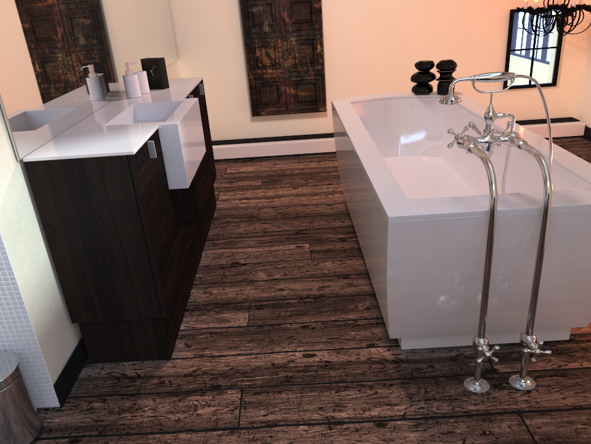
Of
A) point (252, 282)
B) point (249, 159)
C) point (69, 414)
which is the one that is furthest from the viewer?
point (249, 159)

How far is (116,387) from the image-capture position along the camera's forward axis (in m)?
2.12

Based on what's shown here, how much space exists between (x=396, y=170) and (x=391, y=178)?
1.37 metres

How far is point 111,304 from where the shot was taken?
2.12 m

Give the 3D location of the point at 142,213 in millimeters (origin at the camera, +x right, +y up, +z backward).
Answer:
(-524, 30, -1960)

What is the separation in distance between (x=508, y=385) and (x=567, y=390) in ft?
0.61

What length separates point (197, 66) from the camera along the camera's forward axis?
192 inches

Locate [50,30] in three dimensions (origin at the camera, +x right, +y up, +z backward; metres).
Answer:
(-0.94, 0.73, -2.21)

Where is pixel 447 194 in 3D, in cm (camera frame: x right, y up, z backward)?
(78, 14, -296)

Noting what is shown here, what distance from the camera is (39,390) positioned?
2.00 meters

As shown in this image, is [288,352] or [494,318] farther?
[288,352]

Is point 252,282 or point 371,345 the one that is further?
point 252,282

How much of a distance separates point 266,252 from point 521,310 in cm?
147

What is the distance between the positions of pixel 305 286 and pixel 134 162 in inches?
45.5

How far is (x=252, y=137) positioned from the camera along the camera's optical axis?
16.9 ft

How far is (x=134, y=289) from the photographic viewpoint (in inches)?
82.5

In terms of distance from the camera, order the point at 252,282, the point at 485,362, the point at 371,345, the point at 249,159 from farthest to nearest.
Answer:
the point at 249,159
the point at 252,282
the point at 371,345
the point at 485,362

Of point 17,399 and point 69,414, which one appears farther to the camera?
point 69,414

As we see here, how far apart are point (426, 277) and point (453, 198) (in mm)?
271

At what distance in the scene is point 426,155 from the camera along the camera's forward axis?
366 cm

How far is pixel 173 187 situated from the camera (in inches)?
92.9

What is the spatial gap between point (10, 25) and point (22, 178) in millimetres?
499

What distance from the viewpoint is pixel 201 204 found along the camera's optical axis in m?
3.13
